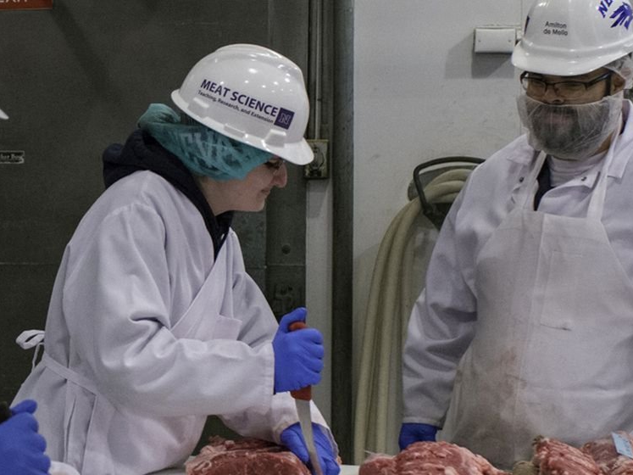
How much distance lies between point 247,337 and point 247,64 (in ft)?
2.10

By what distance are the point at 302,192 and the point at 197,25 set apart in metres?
0.68

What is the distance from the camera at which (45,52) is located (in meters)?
3.81

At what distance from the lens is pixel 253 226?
381cm

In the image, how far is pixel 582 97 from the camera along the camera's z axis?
2.59m

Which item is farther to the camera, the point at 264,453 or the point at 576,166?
the point at 576,166

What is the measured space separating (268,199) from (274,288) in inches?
12.4

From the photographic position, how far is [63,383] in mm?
2176

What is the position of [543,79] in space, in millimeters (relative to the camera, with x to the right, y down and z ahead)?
(546, -380, 2632)

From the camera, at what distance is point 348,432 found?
12.6 feet

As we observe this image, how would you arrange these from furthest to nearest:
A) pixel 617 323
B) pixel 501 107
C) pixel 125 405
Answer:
pixel 501 107
pixel 617 323
pixel 125 405

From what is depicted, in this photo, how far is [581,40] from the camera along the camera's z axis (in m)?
2.57

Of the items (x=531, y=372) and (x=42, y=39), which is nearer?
(x=531, y=372)

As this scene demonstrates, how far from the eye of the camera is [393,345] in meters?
3.80

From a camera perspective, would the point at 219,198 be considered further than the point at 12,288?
No

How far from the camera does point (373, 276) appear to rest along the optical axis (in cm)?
374

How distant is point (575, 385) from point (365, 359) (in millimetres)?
1296

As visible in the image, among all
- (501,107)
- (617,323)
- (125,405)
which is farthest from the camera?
(501,107)

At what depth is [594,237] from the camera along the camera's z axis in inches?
97.7

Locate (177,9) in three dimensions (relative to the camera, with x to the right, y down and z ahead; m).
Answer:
(-0.48, -0.79, 3.74)

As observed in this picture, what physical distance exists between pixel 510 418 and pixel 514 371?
0.11 m

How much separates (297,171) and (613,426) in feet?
5.37

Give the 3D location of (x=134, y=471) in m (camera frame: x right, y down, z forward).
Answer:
(-0.36, 0.47, 2.15)
